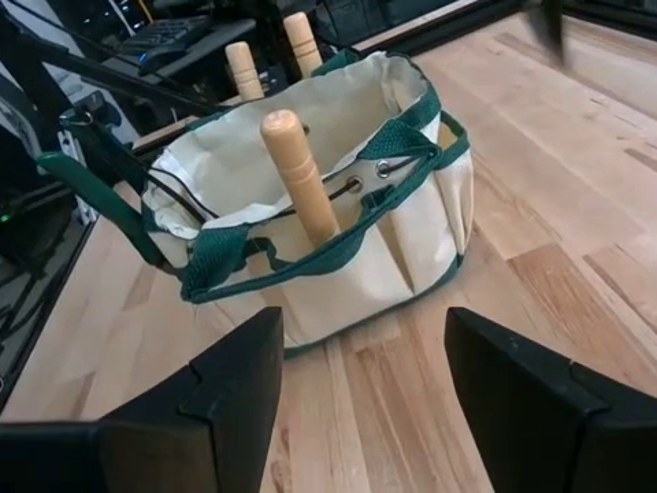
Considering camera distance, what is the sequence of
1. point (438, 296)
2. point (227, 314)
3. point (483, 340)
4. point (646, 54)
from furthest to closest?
point (646, 54) → point (438, 296) → point (227, 314) → point (483, 340)

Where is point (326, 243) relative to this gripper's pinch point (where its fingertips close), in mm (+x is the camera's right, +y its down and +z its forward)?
(-12, -20, 107)

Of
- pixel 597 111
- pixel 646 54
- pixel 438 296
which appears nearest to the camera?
pixel 438 296

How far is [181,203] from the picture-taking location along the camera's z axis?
287mm

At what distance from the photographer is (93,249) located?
58.4 centimetres

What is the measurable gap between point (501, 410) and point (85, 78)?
753 millimetres

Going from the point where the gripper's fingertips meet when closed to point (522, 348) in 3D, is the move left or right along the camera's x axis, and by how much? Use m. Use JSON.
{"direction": "right", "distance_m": 0.024}

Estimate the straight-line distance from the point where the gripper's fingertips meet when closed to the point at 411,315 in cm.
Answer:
21.3

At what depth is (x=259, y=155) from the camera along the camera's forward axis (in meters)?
0.34

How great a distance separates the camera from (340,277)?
0.859ft

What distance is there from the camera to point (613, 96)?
42.3cm

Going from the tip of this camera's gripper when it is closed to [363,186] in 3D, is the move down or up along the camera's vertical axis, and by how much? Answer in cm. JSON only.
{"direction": "up", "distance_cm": 5.0}

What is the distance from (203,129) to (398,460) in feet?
0.81

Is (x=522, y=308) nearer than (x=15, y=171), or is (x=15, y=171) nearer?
(x=522, y=308)

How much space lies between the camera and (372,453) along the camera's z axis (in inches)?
9.87

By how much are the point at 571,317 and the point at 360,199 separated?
0.15 meters

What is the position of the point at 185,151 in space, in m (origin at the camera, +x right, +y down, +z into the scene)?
(-0.100, -0.066, 0.308)

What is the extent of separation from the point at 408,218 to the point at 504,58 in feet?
1.42

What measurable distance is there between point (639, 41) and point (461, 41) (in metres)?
0.25

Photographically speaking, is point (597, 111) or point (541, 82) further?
point (541, 82)

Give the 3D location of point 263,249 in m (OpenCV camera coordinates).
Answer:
(-0.035, 0.002, 0.238)

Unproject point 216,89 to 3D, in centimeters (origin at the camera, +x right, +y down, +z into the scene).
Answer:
(-28.0, -39.5, 110.8)

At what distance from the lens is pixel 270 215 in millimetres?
234

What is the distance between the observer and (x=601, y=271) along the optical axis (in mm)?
286

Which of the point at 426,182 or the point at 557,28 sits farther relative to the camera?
the point at 557,28

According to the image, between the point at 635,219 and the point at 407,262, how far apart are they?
171mm

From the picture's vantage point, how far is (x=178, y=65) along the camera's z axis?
1.04m
